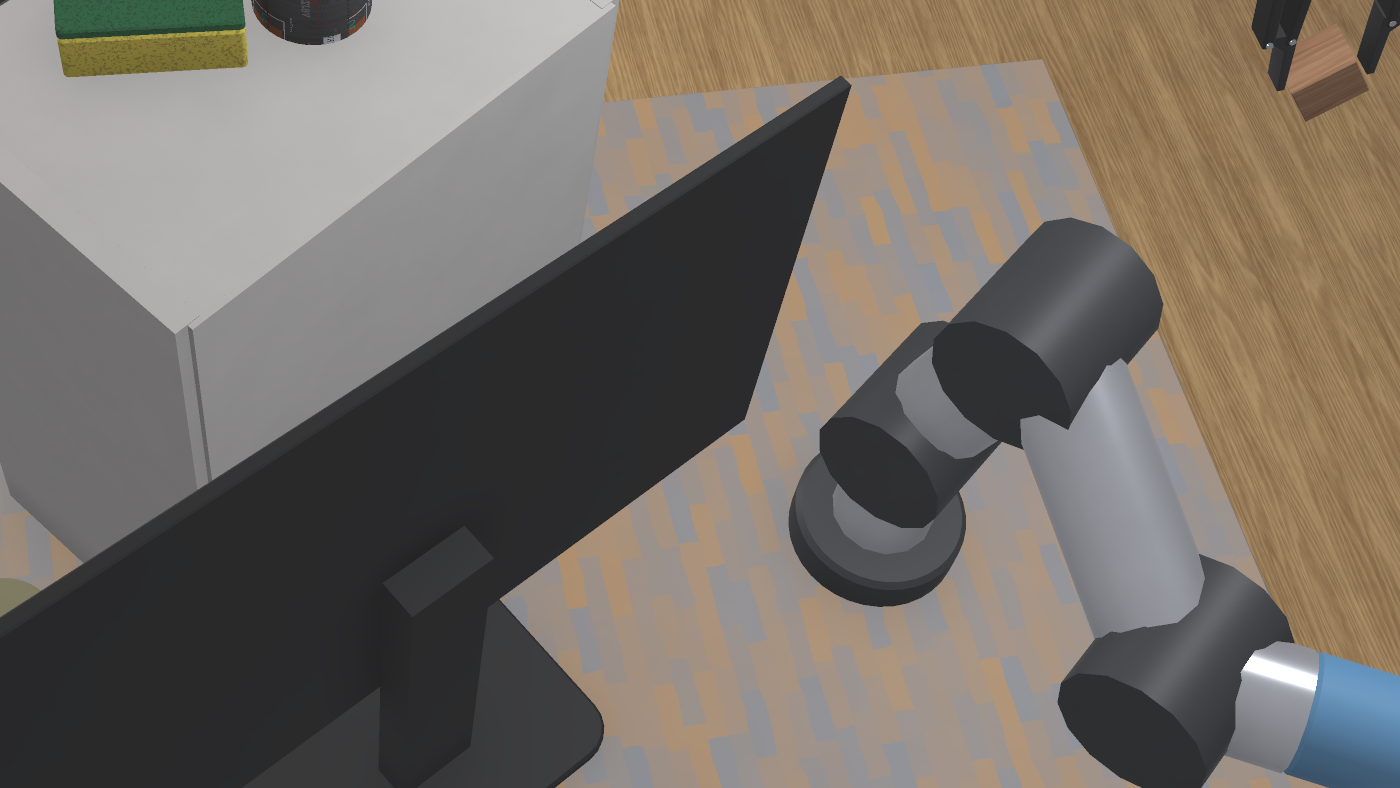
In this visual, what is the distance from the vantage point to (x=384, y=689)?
115.2 cm

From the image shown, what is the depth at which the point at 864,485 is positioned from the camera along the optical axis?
1.291 m

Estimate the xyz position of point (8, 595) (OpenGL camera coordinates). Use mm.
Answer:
(-409, -119, -1174)

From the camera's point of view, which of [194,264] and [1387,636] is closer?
[194,264]

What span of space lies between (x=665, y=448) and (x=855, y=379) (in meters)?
0.307

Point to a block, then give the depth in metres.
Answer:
(1324, 73), 1.272 metres

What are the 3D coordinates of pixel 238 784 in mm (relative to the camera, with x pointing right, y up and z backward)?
(-258, -218, -1109)

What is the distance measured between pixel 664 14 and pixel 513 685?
5.546ft

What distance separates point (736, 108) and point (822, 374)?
0.846ft

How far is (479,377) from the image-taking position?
944 millimetres

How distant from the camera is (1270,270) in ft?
9.012

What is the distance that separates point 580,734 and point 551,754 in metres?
0.024

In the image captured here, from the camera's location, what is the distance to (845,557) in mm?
1370

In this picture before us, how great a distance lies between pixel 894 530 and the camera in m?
1.346

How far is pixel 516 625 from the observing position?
1335mm

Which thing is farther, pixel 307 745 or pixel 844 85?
pixel 307 745

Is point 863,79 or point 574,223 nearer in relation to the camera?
point 574,223

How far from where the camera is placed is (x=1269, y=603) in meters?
1.111
